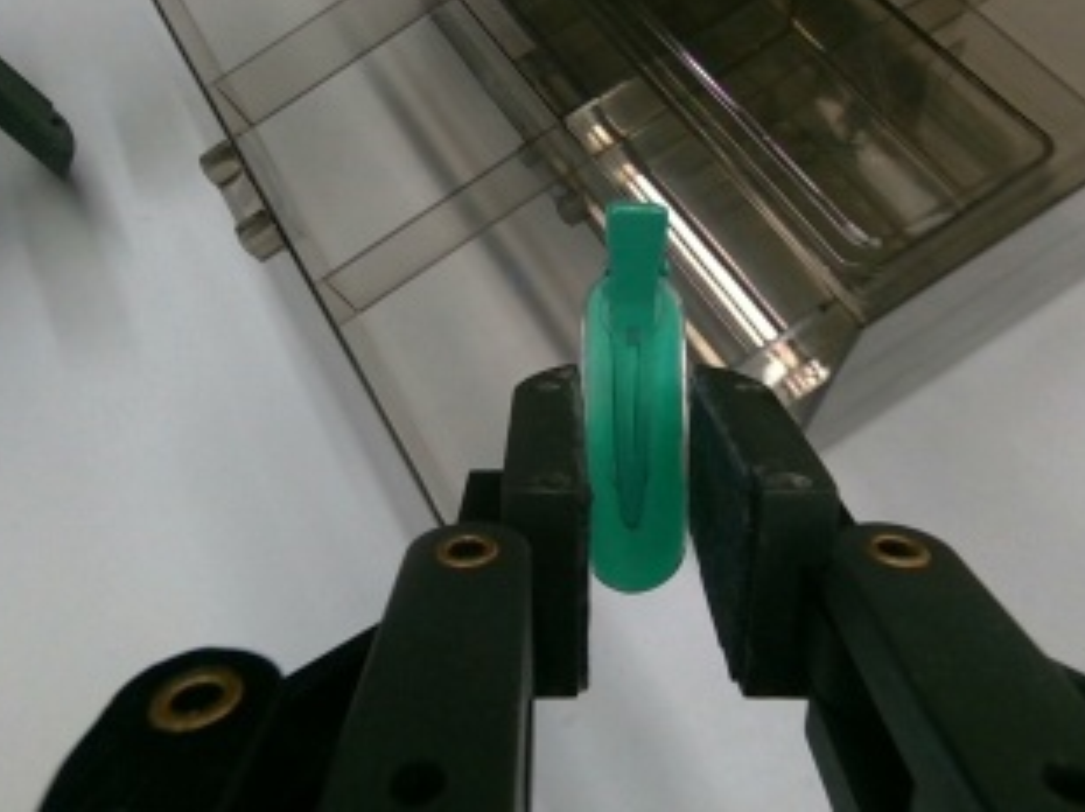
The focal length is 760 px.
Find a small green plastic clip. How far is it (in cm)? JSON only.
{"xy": [635, 432], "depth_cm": 9.5}
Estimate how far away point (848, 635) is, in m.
0.067
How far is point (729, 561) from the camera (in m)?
0.082
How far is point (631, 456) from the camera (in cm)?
9.5
